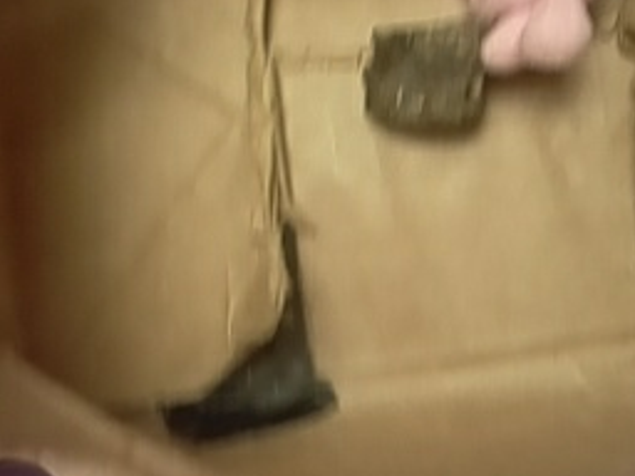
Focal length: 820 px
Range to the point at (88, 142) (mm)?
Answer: Approximately 250 mm.
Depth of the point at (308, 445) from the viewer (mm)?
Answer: Approximately 229 mm.
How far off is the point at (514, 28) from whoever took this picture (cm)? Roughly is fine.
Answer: Approximately 21 cm.
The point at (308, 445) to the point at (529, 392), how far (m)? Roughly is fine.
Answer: Approximately 0.07 m.
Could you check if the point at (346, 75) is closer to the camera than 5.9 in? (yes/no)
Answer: No.
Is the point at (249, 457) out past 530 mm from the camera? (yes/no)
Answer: No.
